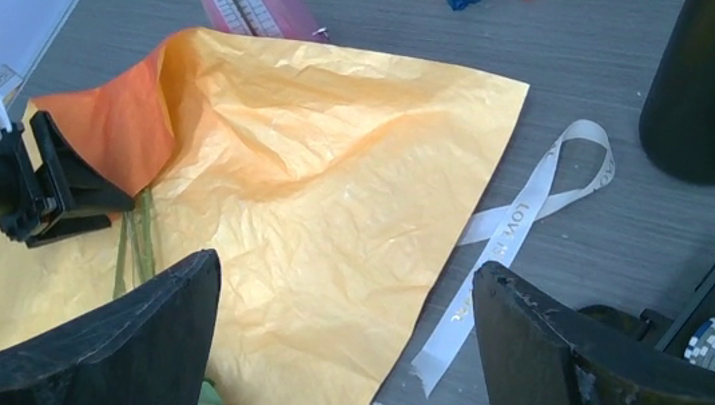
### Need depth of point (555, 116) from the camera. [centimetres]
I'd say 51.7 cm.

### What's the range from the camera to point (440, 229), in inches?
Somewhere near 19.8 in.

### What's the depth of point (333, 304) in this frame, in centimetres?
Close to 49.1 cm.

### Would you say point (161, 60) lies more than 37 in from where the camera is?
No

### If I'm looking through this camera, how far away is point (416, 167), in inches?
Somewhere near 21.0 in.

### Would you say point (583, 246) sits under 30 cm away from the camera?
No

